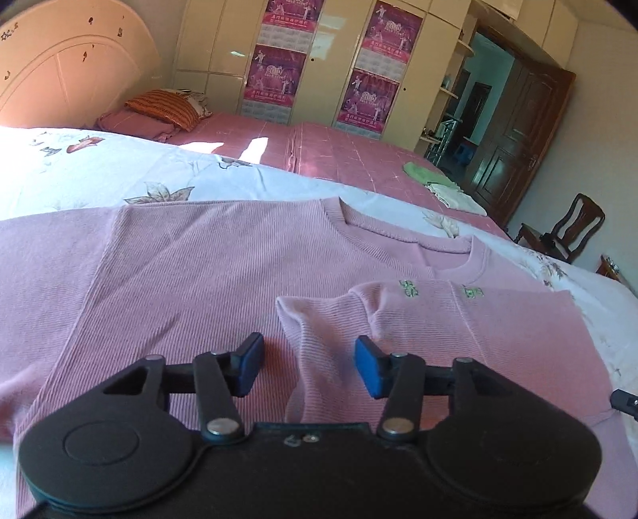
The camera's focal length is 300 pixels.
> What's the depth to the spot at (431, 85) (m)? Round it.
1.9 meters.
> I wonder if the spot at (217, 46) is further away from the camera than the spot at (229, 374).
Yes.
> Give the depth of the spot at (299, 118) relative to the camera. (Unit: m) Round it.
2.1 meters.
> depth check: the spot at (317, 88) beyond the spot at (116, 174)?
Yes.
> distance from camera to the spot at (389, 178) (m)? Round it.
1.2 meters.
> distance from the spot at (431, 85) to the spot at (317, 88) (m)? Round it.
0.9 meters.
